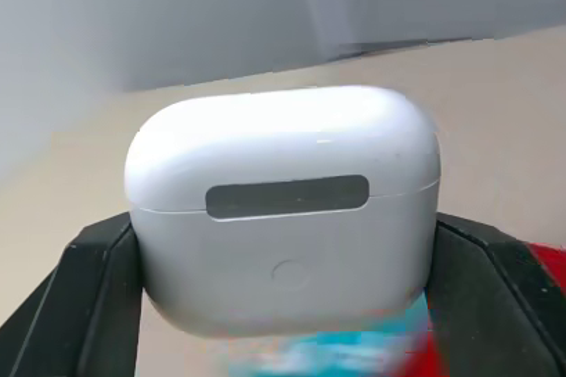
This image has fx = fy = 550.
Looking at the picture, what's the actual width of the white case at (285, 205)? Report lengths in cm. About 4.8 centimetres.
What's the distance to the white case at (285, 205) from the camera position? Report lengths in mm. About 85 millimetres.
